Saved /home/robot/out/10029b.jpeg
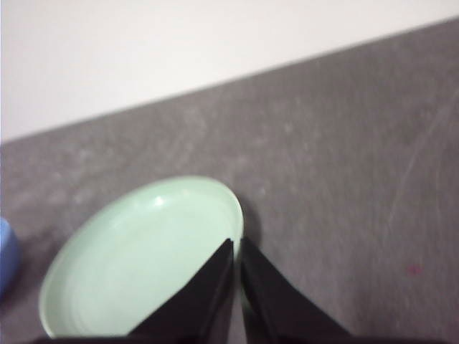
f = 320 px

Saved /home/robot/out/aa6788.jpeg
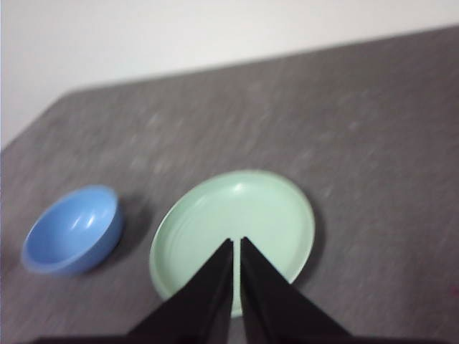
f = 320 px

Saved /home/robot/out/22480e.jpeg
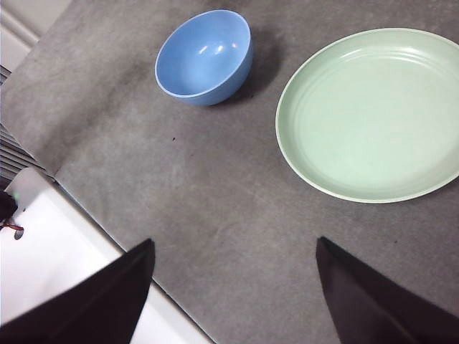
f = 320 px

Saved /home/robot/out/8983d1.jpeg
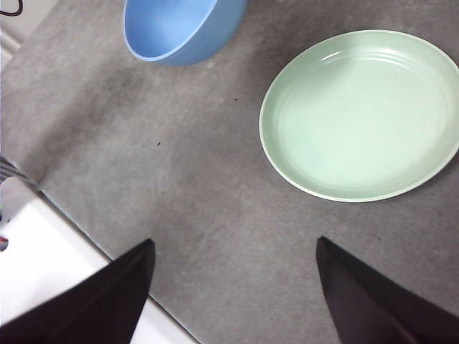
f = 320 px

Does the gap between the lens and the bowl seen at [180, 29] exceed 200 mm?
yes
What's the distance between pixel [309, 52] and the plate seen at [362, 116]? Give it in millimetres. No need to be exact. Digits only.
98
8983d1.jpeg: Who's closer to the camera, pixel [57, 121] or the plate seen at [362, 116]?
plate seen at [362, 116]
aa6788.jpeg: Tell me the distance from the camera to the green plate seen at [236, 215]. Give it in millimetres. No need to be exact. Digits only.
425
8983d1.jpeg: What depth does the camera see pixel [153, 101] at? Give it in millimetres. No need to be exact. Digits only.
478
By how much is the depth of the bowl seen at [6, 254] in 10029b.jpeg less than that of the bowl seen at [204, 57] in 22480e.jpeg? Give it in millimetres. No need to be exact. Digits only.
131
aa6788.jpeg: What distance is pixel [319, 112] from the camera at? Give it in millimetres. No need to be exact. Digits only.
530
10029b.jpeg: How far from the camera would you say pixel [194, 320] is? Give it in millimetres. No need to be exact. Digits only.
71
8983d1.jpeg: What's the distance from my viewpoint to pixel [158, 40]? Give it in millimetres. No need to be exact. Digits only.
355
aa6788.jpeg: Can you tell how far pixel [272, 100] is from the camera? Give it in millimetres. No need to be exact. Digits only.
599
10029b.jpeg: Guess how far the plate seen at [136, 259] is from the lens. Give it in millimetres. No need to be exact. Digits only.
331
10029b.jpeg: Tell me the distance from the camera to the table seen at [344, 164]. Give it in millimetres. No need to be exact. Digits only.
350
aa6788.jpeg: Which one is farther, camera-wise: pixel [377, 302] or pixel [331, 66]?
pixel [331, 66]
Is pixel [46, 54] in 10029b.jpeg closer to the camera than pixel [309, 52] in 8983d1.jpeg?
no
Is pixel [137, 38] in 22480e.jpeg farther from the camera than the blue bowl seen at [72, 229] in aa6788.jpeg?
yes
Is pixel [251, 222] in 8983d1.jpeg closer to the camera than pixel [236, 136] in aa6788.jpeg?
yes
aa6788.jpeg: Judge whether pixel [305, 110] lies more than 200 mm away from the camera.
yes
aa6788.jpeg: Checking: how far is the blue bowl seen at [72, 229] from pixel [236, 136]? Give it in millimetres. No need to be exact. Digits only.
295
